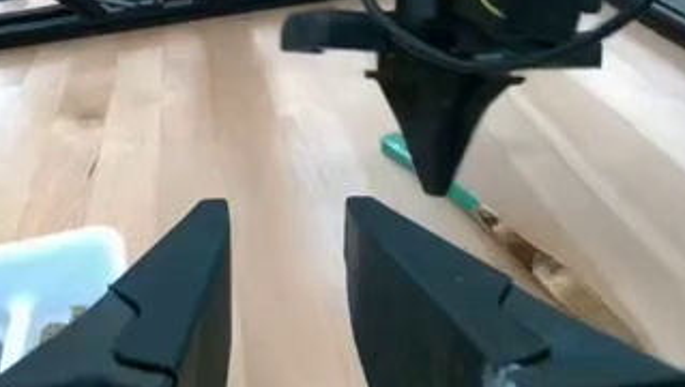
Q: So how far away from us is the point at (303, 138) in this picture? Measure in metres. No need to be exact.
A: 0.52
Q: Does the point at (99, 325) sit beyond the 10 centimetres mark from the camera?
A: No.
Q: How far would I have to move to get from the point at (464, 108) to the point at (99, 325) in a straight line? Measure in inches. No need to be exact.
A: 13
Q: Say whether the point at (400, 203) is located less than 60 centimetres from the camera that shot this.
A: Yes.
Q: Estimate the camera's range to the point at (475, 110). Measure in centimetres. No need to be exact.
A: 38
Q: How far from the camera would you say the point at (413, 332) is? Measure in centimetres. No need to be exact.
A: 8
